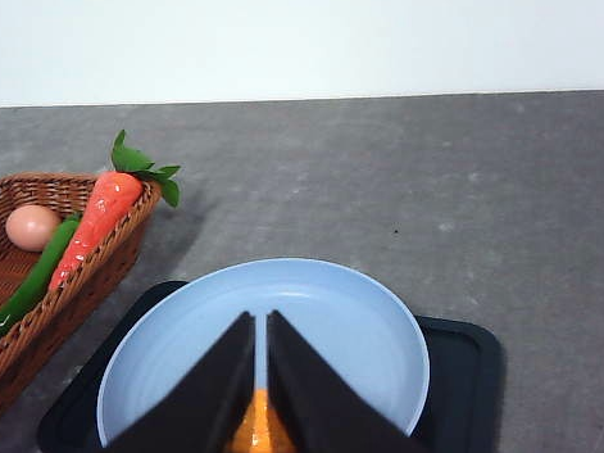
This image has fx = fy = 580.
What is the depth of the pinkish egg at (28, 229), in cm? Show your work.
True size: about 4.2 cm
Opposite edges: (18, 247), (41, 206)
Apparent size = sqrt((41 - 18)^2 + (247 - 206)^2) = 47 px
Distance from the camera = focal length * true size / apparent size = 580 * 4.2 / 47 = 51.8 cm
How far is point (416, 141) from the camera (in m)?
0.612
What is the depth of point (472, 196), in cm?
50.7
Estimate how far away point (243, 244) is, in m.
0.513
